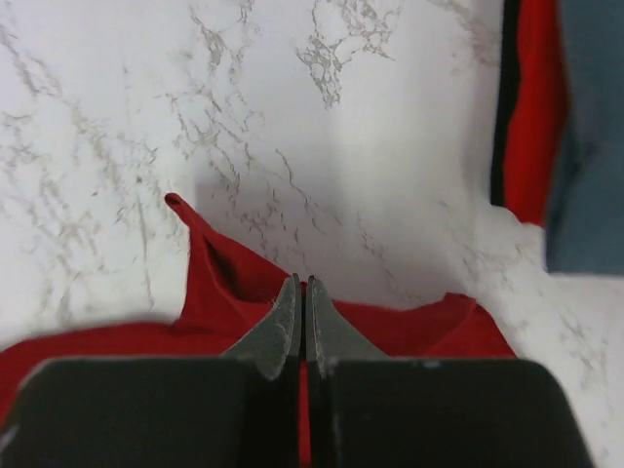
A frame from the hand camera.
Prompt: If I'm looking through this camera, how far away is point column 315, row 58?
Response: 270 millimeters

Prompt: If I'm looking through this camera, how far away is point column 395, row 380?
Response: 33 millimeters

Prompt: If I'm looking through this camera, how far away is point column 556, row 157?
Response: 186 millimeters

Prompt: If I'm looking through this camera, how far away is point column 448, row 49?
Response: 260 millimeters

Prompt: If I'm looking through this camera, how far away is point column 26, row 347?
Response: 297 millimeters

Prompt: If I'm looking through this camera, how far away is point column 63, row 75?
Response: 290 millimeters

